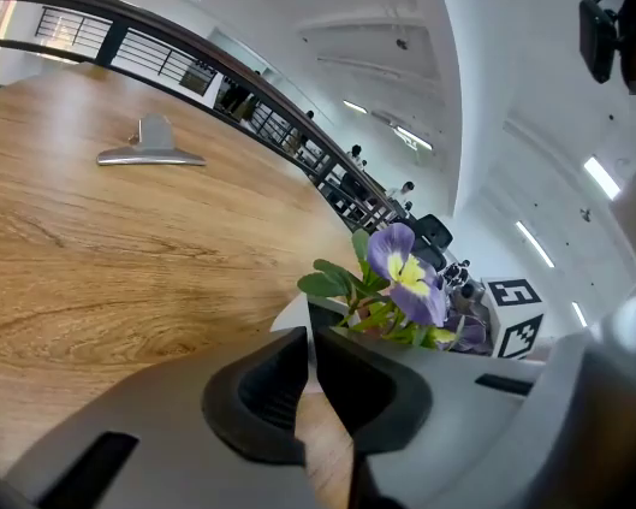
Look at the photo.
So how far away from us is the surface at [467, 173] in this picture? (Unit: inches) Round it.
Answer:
89 inches
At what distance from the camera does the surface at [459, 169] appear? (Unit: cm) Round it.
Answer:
199 centimeters
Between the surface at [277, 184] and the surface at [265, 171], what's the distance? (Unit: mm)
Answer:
57 millimeters
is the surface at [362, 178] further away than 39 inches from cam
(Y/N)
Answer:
Y
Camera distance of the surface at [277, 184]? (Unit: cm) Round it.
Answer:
46 centimeters
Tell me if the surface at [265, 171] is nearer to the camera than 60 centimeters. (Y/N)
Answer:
Y
